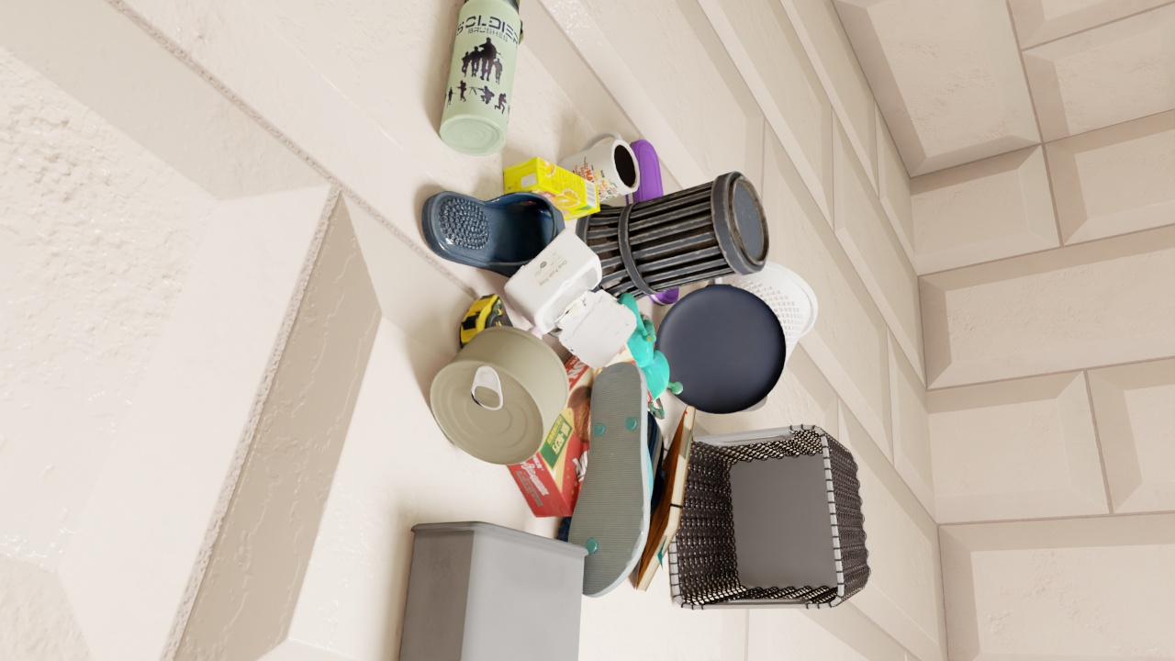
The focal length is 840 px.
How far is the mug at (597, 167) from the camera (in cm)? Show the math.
Opposite edges: (566, 169), (617, 133)
True span across the view ≈ 8.7 cm
Apparent span = sqrt((617 - 566)^2 + (169 - 133)^2) = 62 px
Distance from the camera = focal length * true span / apparent span = 840 * 8.7 / 62 = 117.9 cm
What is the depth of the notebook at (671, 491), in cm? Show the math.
Opposite edges: (690, 406), (644, 590)
True span across the view ≈ 24.3 cm
Apparent span = sqrt((690 - 644)^2 + (590 - 406)^2) = 190 px
Distance from the camera = focal length * true span / apparent span = 840 * 24.3 / 190 = 107.4 cm
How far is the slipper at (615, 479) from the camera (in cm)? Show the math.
Opposite edges: (633, 363), (594, 597)
True span across the view ≈ 26.8 cm
Apparent span = sqrt((633 - 594)^2 + (597 - 363)^2) = 237 px
Distance from the camera = focal length * true span / apparent span = 840 * 26.8 / 237 = 95.0 cm
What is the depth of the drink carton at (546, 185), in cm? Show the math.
Opposite edges: (504, 168), (599, 211)
True span across the view ≈ 13.4 cm
Apparent span = sqrt((599 - 504)^2 + (211 - 168)^2) = 104 px
Distance from the camera = focal length * true span / apparent span = 840 * 13.4 / 104 = 108.2 cm
